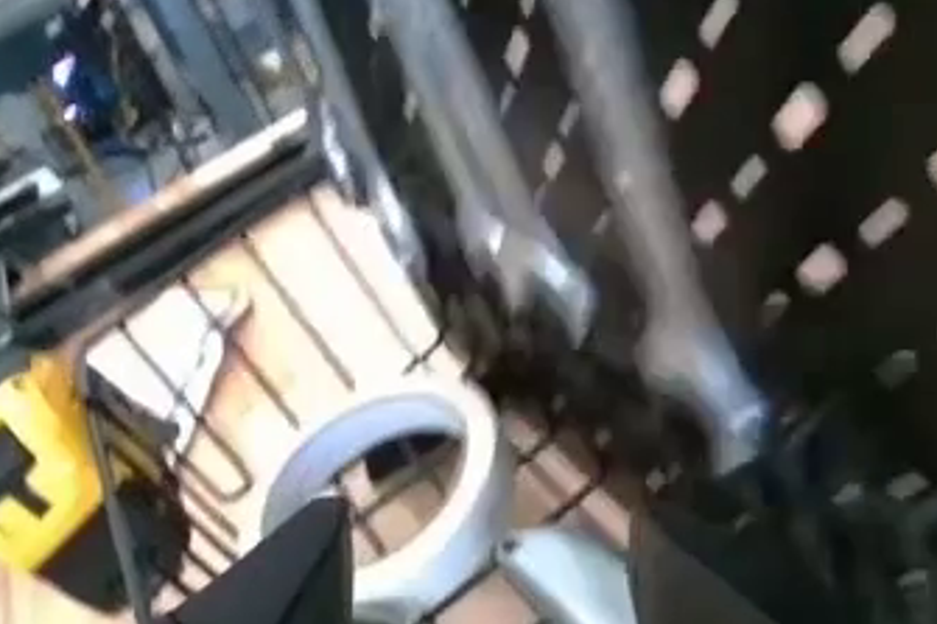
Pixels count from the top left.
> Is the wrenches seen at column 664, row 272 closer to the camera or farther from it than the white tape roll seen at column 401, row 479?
Closer
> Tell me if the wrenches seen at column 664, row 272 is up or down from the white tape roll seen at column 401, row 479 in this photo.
Up
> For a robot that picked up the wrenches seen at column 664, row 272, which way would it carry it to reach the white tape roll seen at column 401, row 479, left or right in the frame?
Left
